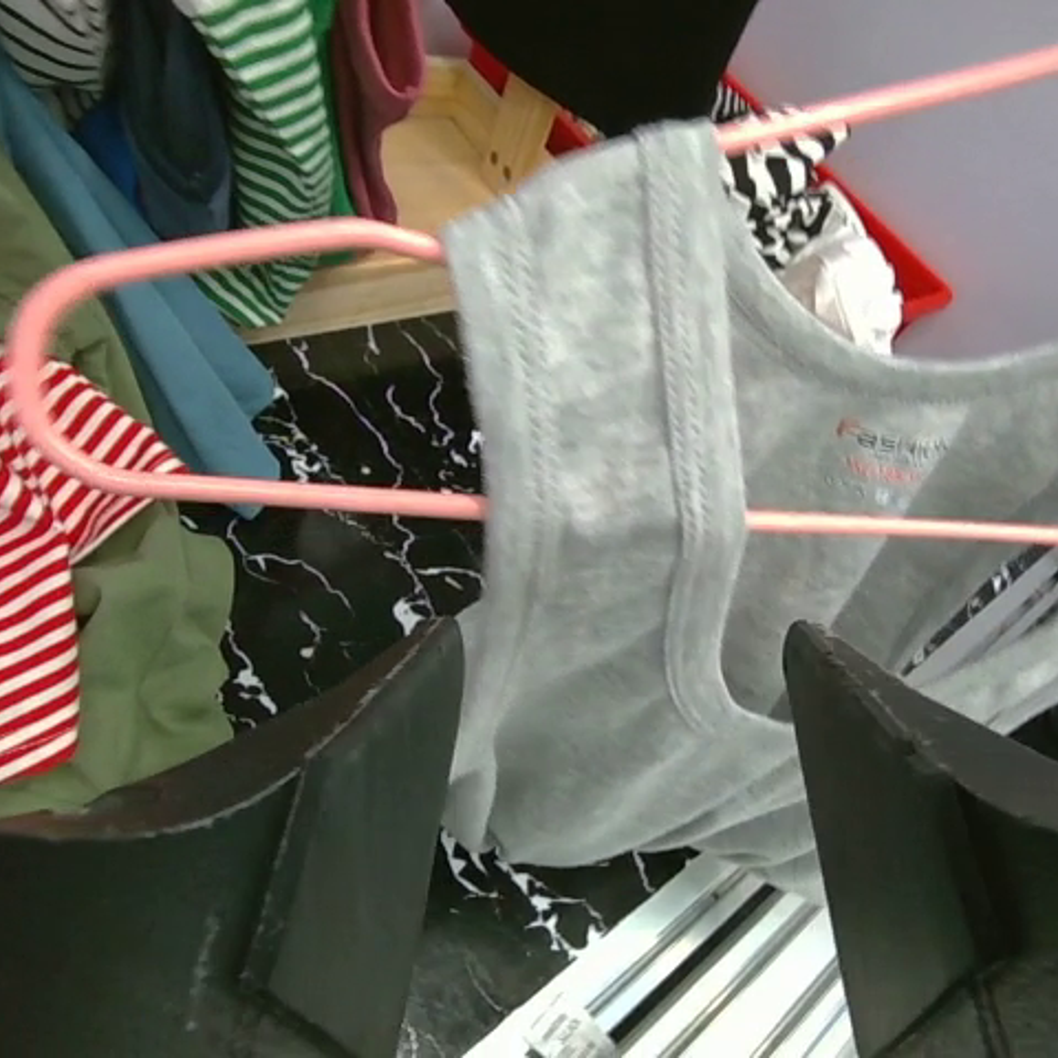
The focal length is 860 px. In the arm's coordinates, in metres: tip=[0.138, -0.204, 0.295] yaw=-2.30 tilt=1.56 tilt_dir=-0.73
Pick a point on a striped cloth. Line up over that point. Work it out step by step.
Striped cloth: at (14, 519)
Where the gripper would land: (360, 991)
Offset right in the picture ≈ -0.173 m
Offset up in the picture ≈ 0.130 m
Picture right, in the arm's axes = (cos(yaw), sin(yaw)) = (cos(-2.30), sin(-2.30)) = (-0.666, -0.746)
Picture up, in the arm's axes = (-sin(yaw), cos(yaw)) = (0.746, -0.666)
Move = offset right · picture right + offset up · picture up = -0.173 · (-0.666, -0.746) + 0.130 · (0.746, -0.666) = (0.212, 0.042) m
Target = tip + move = (0.138, -0.204) + (0.212, 0.042) = (0.350, -0.162) m
Distance to move = √(0.212² + 0.042²) = 0.216 m
Lined up to begin with (within 0.02 m)? 0.216 ≥ 0.02, so no
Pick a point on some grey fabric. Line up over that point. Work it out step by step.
Grey fabric: at (662, 395)
Where the gripper would land: (360, 991)
Offset right in the picture ≈ -0.004 m
Offset up in the picture ≈ 0.041 m
Picture right, in the arm's axes = (cos(yaw), sin(yaw)) = (cos(-2.30), sin(-2.30)) = (-0.666, -0.746)
Picture up, in the arm's axes = (-sin(yaw), cos(yaw)) = (0.746, -0.666)
Move = offset right · picture right + offset up · picture up = -0.004 · (-0.666, -0.746) + 0.041 · (0.746, -0.666) = (0.033, -0.024) m
Target = tip + move = (0.138, -0.204) + (0.033, -0.024) = (0.171, -0.228) m
Distance to move = √(0.033² + (-0.024)²) = 0.041 m
Lined up to begin with (within 0.02 m)? 0.041 ≥ 0.02, so no
